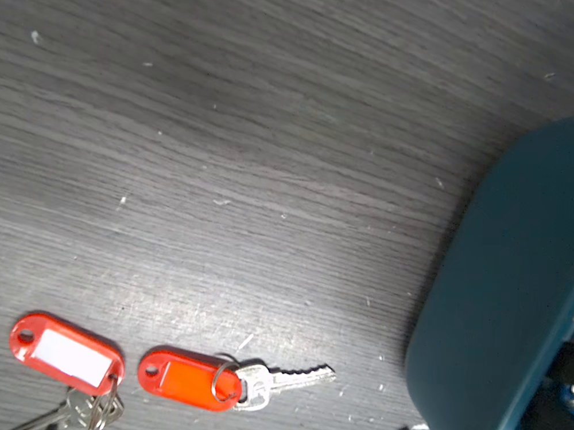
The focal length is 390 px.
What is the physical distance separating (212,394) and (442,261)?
0.118 m

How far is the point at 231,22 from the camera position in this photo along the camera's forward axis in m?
0.136

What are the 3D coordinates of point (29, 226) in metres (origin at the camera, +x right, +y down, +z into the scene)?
(-0.096, 0.004, 0.129)

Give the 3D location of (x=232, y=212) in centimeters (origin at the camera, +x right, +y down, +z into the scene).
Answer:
(-2.3, -0.1, 15.3)

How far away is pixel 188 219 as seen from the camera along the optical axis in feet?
0.485

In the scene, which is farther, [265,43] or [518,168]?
[518,168]

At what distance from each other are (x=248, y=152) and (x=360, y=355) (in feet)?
0.354

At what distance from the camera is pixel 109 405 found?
0.145 meters

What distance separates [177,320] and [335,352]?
0.255 ft

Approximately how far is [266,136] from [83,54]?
0.229 feet

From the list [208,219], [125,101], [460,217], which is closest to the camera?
[125,101]

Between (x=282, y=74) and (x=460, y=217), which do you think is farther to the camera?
(x=460, y=217)

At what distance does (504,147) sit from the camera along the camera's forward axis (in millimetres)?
184

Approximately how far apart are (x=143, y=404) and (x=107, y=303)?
2.01 inches

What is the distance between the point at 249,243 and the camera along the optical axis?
0.159 metres

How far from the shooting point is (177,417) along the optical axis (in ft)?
0.559

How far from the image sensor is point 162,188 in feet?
0.465

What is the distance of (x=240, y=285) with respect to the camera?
163mm

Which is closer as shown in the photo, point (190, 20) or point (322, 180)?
point (190, 20)

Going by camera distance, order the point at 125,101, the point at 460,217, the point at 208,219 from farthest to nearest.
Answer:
the point at 460,217 → the point at 208,219 → the point at 125,101

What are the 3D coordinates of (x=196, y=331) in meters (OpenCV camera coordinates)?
(-0.040, 0.048, 0.162)

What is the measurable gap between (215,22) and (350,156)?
0.230 feet

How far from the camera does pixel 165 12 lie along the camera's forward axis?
12.8cm
